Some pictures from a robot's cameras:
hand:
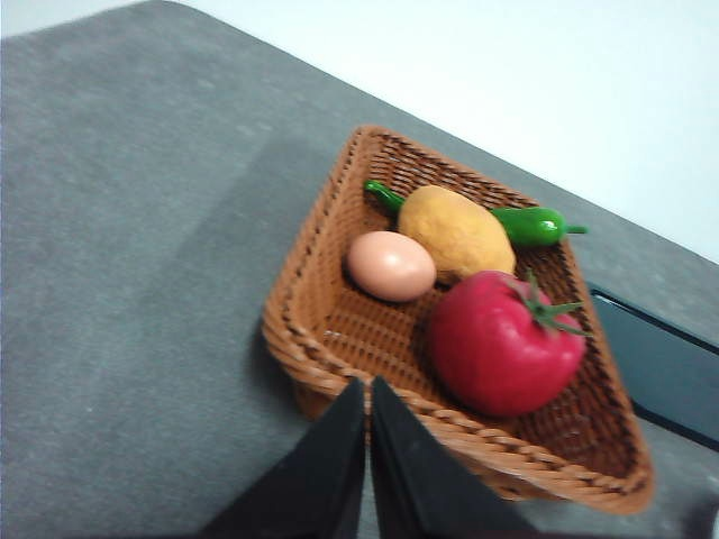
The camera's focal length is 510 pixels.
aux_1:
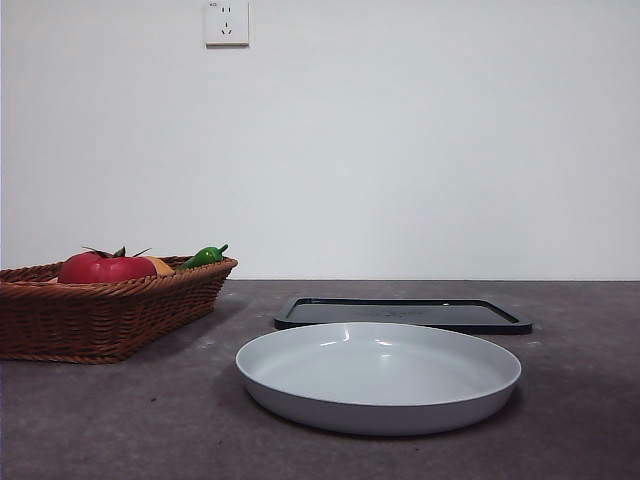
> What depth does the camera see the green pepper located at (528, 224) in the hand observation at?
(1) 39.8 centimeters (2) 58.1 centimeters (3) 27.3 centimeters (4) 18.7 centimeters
(1)
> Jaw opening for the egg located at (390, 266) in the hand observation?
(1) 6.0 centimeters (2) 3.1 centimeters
(1)
